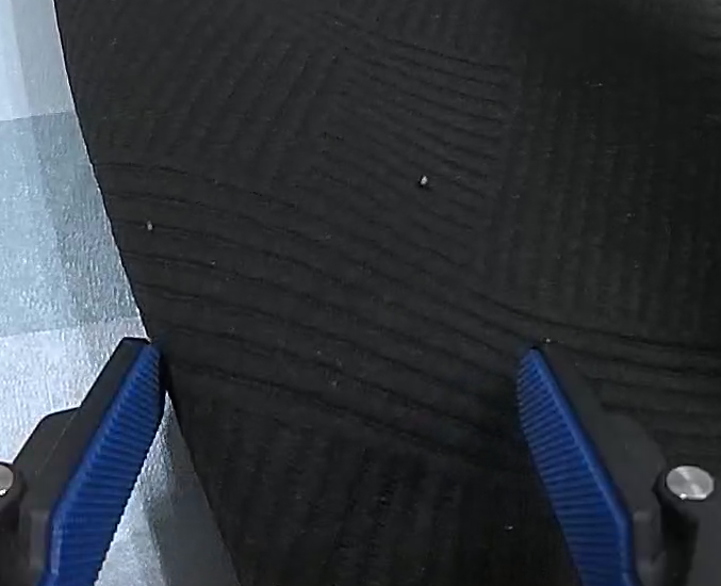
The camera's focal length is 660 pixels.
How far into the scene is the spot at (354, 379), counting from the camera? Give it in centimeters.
Estimated at 14.9cm.
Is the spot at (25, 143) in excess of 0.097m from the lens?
yes
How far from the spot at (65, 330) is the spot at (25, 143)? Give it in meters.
roughly 0.063m
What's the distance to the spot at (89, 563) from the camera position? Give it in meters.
Roughly 0.081m from the viewpoint.
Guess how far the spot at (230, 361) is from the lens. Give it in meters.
Somewhere near 0.144m.
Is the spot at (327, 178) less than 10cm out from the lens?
no
